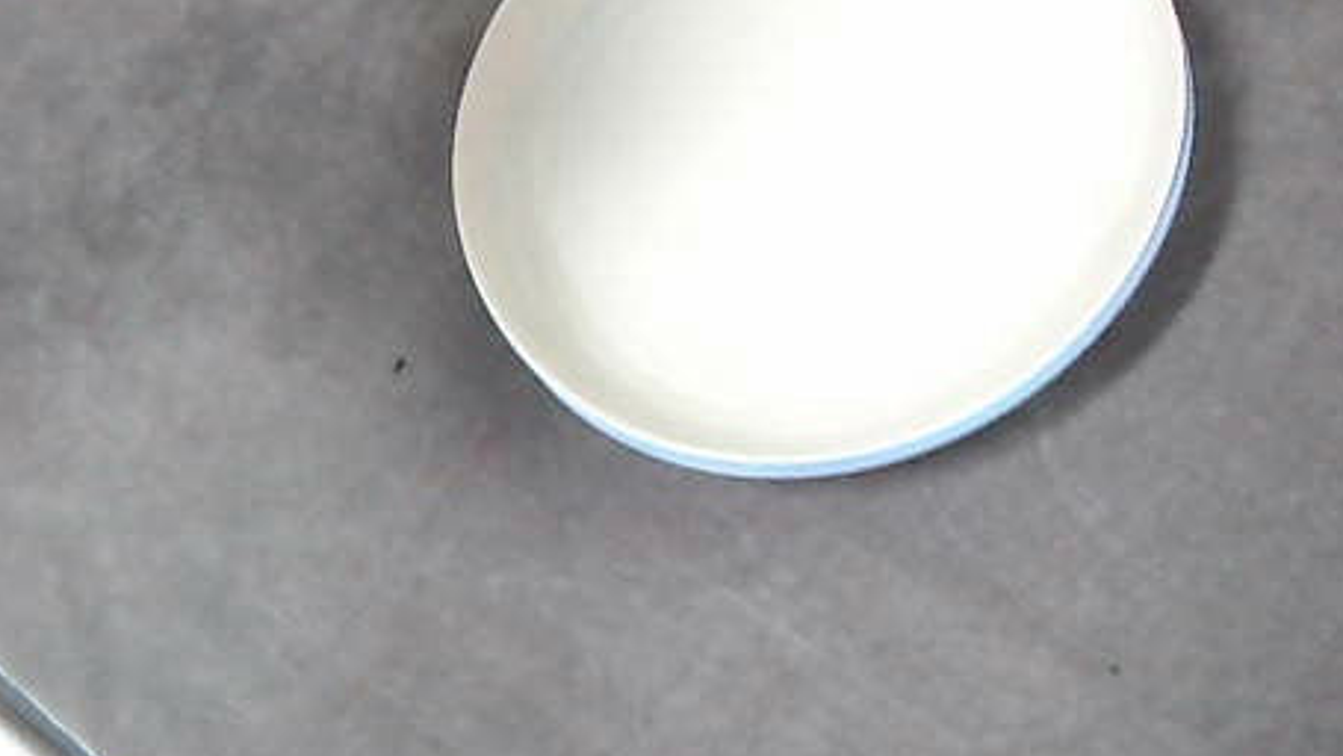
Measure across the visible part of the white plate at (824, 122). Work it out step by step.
True span ≈ 20.5 cm
Edges: (456, 163), (1185, 163)
Apparent span = 1185 - 456 = 729 px
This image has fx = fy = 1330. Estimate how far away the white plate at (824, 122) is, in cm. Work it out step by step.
Distance from the camera = focal length · true span / apparent span = 1330 · 20.5 / 729 = 37.4 cm
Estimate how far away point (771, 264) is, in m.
0.386
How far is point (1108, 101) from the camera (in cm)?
36.3
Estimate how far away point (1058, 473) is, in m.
0.348
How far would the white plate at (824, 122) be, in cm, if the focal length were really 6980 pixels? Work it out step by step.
Distance from the camera = focal length · true span / apparent span = 6980 · 20.5 / 729 = 196.3 cm
